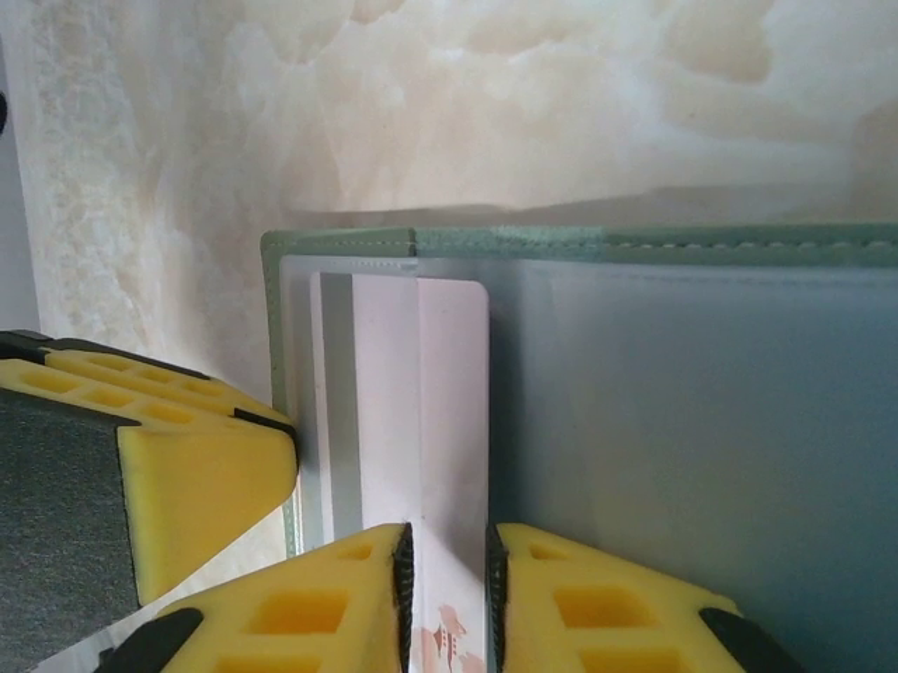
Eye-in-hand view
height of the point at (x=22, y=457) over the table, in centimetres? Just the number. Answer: 6.6
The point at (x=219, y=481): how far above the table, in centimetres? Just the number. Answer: 3.5
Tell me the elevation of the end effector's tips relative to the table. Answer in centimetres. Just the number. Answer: 1.5
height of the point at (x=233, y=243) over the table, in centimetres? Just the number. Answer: 0.0
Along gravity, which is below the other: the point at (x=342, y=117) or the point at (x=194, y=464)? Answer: point at (x=342, y=117)
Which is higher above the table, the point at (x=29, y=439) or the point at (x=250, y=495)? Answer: point at (x=29, y=439)
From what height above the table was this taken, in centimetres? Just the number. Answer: 7.5
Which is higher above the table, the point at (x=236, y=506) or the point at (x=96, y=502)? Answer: point at (x=96, y=502)
